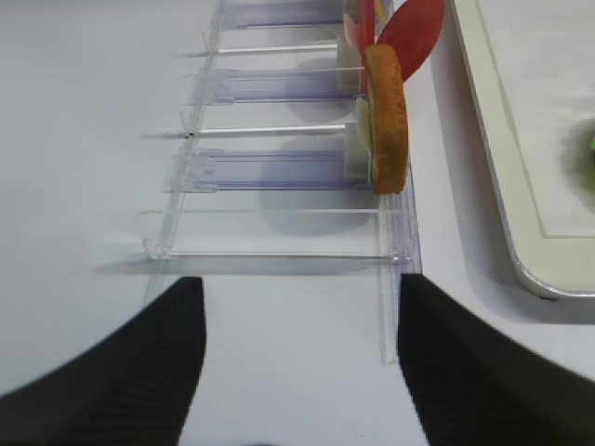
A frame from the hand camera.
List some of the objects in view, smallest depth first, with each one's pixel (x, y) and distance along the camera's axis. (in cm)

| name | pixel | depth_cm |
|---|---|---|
| white tray | [553, 267] | 29.1 |
| red spoon | [414, 31] | 35.2 |

